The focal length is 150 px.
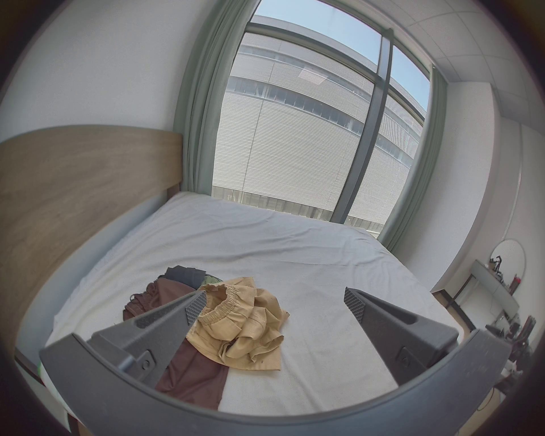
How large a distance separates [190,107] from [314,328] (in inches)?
58.33

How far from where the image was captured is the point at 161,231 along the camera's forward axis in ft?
2.030

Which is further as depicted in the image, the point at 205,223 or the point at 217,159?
the point at 217,159

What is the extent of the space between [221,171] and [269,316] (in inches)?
47.72

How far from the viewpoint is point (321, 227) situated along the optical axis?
49.61 inches

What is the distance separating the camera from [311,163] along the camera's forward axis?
134.7 cm

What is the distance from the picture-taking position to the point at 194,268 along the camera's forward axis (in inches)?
18.46

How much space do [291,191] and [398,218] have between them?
1412 mm

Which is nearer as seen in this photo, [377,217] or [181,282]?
[181,282]

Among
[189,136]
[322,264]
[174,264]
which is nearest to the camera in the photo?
[174,264]

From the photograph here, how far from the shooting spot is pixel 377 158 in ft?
4.260

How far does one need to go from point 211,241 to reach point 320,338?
0.619m

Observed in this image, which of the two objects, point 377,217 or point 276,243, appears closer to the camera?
point 276,243

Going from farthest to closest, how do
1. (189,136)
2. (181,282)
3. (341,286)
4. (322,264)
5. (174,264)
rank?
(189,136) > (322,264) > (341,286) > (174,264) > (181,282)

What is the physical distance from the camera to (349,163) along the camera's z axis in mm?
1401

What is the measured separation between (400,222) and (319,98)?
172.4 centimetres

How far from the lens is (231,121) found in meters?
1.092

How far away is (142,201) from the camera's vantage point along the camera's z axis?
63.8 cm

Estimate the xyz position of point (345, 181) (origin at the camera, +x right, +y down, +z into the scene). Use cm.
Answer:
(79.1, -40.2, 147.5)

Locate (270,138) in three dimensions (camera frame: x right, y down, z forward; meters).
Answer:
(-0.014, -0.700, 1.199)

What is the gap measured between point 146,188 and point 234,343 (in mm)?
873

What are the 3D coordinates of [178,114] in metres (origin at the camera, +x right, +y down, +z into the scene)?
(-0.719, -0.797, 0.864)

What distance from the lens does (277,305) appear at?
0.377m
